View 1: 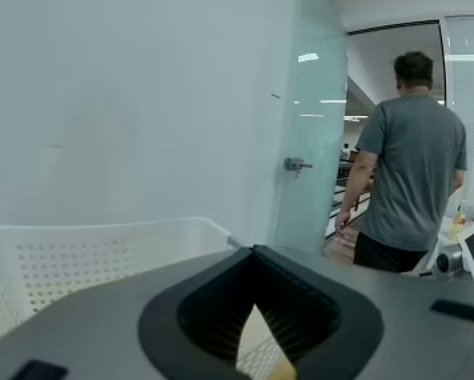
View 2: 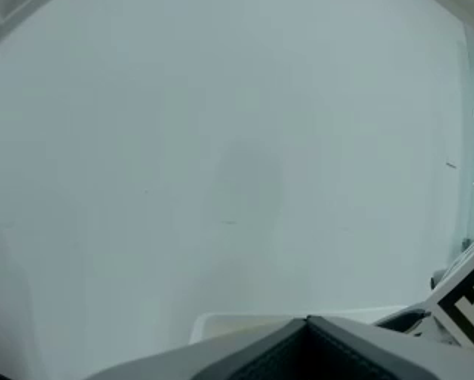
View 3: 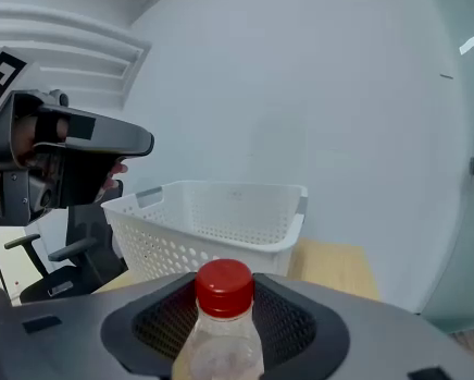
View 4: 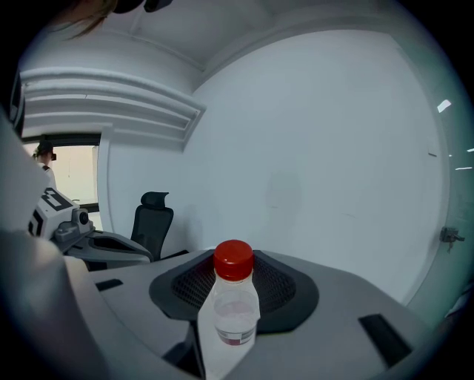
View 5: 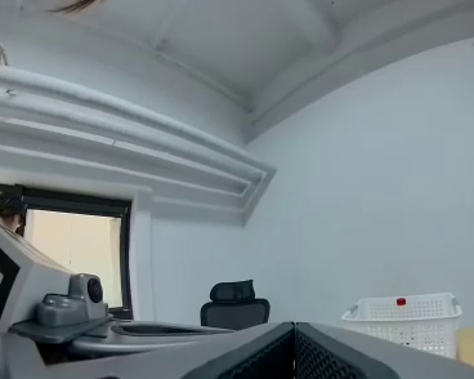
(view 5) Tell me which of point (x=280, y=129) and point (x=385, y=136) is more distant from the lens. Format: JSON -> {"answer": "point (x=280, y=129)"}
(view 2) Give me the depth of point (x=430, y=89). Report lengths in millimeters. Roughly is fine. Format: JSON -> {"answer_mm": 798}
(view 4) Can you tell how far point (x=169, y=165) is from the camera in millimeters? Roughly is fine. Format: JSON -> {"answer_mm": 1308}
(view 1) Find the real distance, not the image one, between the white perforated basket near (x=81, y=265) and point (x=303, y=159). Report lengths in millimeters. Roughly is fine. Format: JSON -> {"answer_mm": 1327}
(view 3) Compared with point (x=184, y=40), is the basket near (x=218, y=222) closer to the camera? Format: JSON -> {"answer": true}
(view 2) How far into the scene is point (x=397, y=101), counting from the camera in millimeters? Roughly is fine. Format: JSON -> {"answer_mm": 788}
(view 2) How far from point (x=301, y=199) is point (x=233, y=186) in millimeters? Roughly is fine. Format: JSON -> {"answer_mm": 241}
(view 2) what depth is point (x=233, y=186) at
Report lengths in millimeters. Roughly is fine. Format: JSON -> {"answer_mm": 755}
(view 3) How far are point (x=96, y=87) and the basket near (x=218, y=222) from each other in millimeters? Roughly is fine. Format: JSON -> {"answer_mm": 1668}
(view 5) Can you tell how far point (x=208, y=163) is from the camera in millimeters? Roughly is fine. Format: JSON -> {"answer_mm": 1643}
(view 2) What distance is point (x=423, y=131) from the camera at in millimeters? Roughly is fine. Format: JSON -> {"answer_mm": 793}
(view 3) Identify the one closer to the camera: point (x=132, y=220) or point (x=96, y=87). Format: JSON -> {"answer": "point (x=132, y=220)"}
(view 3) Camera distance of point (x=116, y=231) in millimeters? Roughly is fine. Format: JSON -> {"answer_mm": 286}
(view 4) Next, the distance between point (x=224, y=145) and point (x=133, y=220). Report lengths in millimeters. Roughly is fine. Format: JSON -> {"answer_mm": 1290}
